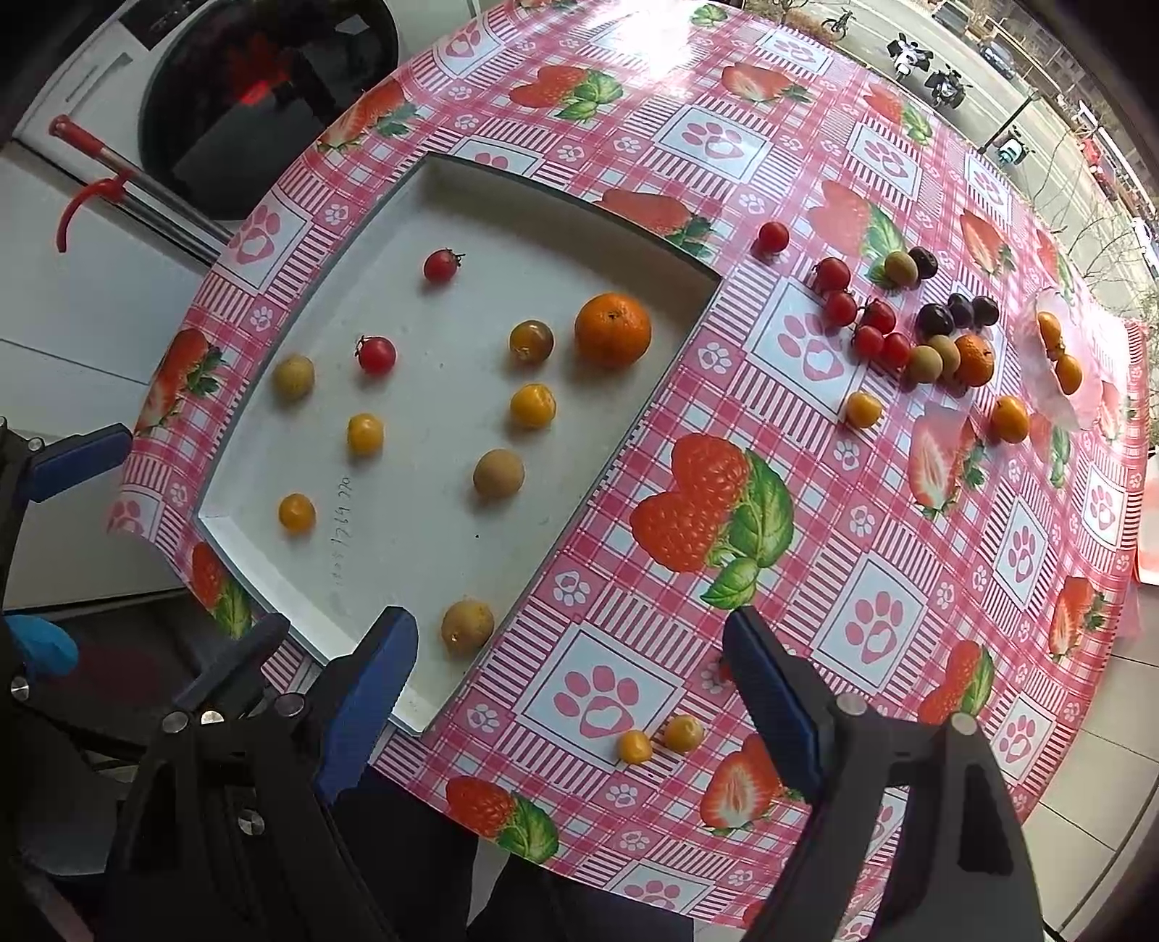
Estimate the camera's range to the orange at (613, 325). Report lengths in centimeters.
20.4 cm
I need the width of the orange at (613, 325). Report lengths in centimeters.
3.8 cm
